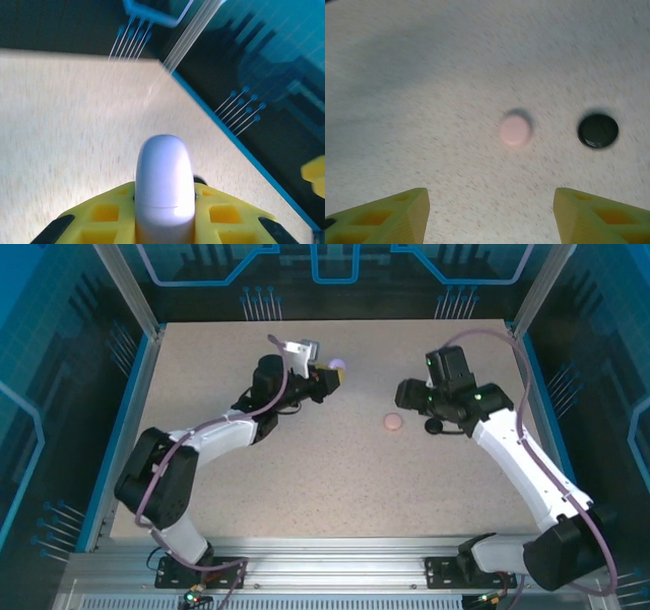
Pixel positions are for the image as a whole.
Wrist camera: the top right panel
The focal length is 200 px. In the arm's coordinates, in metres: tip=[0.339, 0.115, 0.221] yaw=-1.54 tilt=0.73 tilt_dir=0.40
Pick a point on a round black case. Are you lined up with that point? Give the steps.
Round black case: at (598, 131)
Where the gripper would land if lowered straight down: (534, 176)
Offset right in the picture ≈ 0.086 m
Offset up in the picture ≈ 0.057 m
Picture right, in the arm's axes = (cos(yaw), sin(yaw)) = (cos(-1.54), sin(-1.54)) = (0.031, -1.000)
Picture up, in the arm's axes = (-sin(yaw), cos(yaw)) = (1.000, 0.031)
Move = offset right × picture right + offset up × picture up = 0.086 × (0.031, -1.000) + 0.057 × (1.000, 0.031) = (0.060, -0.084) m
Goal = tip + move = (0.339, 0.115) + (0.060, -0.084) = (0.399, 0.031) m
Length of the move = √(0.060² + (-0.084)²) = 0.103 m
Lined up (within 0.02 m)? 0.103 ≥ 0.02, so no
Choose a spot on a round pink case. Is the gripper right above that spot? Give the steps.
Round pink case: at (515, 129)
Where the gripper would land if lowered straight down: (534, 176)
Offset right in the picture ≈ -0.022 m
Offset up in the picture ≈ 0.067 m
Picture right, in the arm's axes = (cos(yaw), sin(yaw)) = (cos(-1.54), sin(-1.54)) = (0.031, -1.000)
Picture up, in the arm's axes = (-sin(yaw), cos(yaw)) = (1.000, 0.031)
Move = offset right × picture right + offset up × picture up = -0.022 × (0.031, -1.000) + 0.067 × (1.000, 0.031) = (0.066, 0.024) m
Goal = tip + move = (0.339, 0.115) + (0.066, 0.024) = (0.405, 0.139) m
Length of the move = √(0.066² + 0.024²) = 0.070 m
Lined up (within 0.02 m)? 0.070 ≥ 0.02, so no
